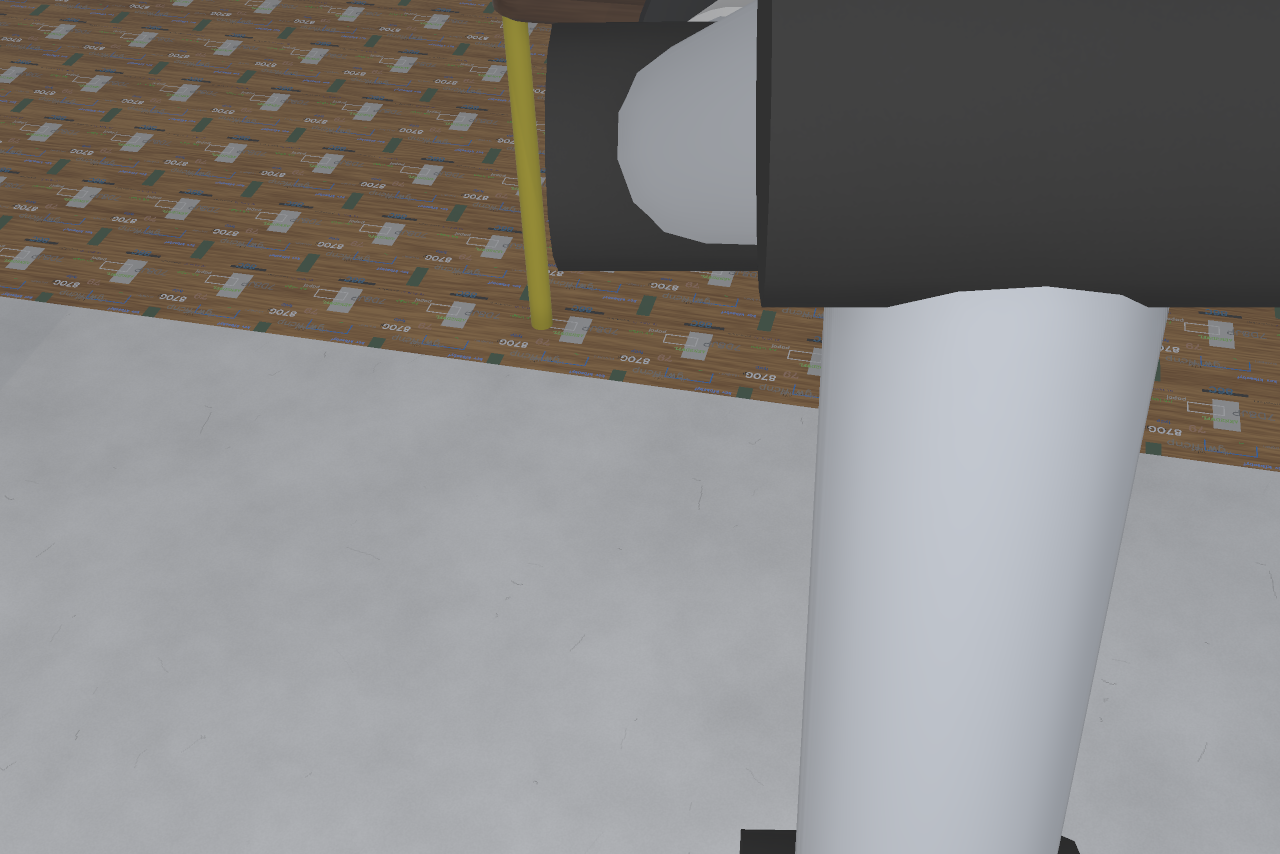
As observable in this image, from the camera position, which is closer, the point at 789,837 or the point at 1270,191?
the point at 1270,191

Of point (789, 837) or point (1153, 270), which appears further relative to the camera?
point (789, 837)

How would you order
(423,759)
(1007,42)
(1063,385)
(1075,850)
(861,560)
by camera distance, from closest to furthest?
(1007,42) < (1063,385) < (861,560) < (1075,850) < (423,759)

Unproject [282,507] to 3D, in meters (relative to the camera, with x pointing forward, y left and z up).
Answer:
(0.643, 0.153, -0.034)

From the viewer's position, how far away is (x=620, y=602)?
1.958 feet

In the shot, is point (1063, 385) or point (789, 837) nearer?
point (1063, 385)

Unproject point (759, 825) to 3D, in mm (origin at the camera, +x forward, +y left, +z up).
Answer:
(517, -41, -137)

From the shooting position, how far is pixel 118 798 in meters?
0.533

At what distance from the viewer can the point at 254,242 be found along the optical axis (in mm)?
2122

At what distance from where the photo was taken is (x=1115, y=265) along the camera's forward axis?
0.683 ft

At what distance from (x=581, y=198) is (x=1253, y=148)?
0.777 feet

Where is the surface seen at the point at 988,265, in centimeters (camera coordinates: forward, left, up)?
(20.9, -4.8, 2.2)

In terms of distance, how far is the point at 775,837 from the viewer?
0.354m

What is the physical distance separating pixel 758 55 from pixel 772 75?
5.9cm

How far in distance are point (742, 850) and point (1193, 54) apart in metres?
0.221

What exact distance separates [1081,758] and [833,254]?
37.9cm

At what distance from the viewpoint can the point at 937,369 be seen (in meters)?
0.227

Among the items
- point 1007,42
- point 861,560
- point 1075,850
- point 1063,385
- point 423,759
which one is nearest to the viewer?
point 1007,42

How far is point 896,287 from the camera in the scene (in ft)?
0.709

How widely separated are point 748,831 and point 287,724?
247 mm

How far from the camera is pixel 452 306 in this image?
1.993m

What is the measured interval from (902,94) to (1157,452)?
1648 millimetres

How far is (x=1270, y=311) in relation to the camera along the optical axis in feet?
6.345
